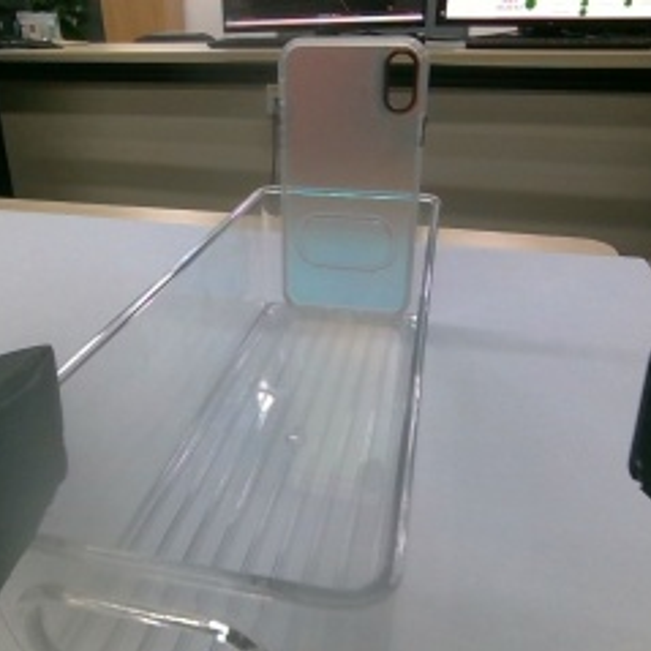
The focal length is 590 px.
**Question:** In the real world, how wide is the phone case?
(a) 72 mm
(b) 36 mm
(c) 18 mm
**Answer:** (a)

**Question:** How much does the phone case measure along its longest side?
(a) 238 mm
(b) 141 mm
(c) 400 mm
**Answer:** (b)

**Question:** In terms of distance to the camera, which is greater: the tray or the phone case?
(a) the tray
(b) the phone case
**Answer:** (b)

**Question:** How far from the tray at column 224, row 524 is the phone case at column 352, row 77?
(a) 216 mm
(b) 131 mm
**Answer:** (a)

